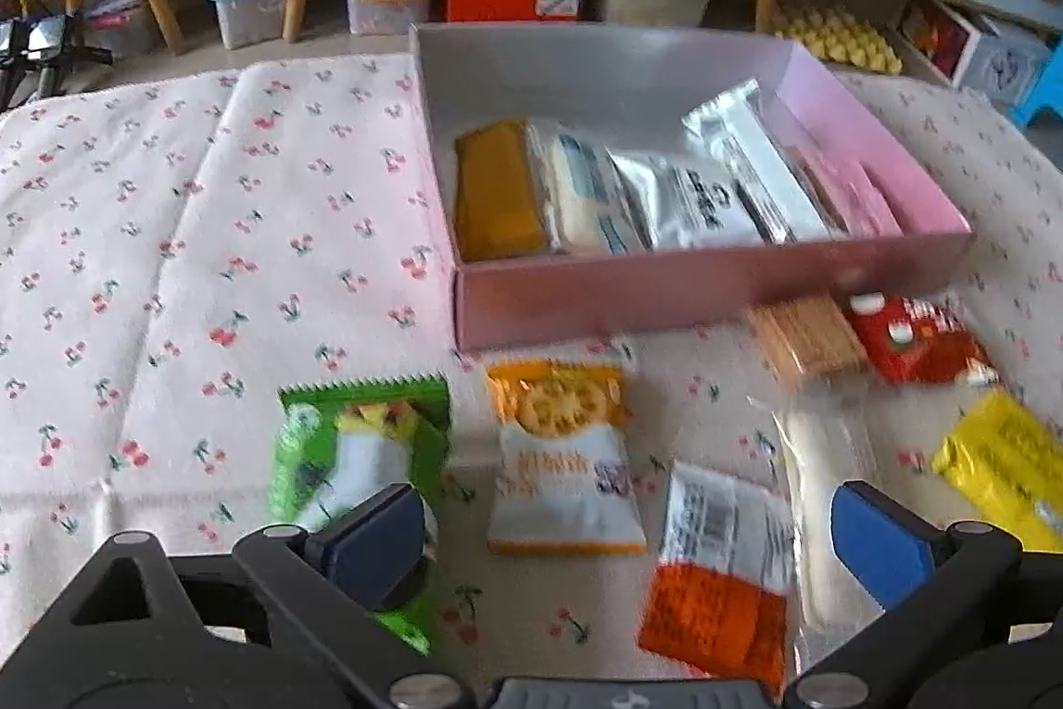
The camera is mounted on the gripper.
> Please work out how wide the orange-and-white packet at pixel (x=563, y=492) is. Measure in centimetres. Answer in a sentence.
The orange-and-white packet at pixel (x=563, y=492) is roughly 4 centimetres across.
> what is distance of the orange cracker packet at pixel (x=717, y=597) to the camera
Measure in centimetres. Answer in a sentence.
The distance from the camera to the orange cracker packet at pixel (x=717, y=597) is 20 centimetres.
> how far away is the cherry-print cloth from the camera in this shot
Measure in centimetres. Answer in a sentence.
By my estimate, the cherry-print cloth is 26 centimetres from the camera.
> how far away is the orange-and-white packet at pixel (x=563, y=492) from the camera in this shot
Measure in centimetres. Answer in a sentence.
From where the picture was taken, the orange-and-white packet at pixel (x=563, y=492) is about 21 centimetres away.
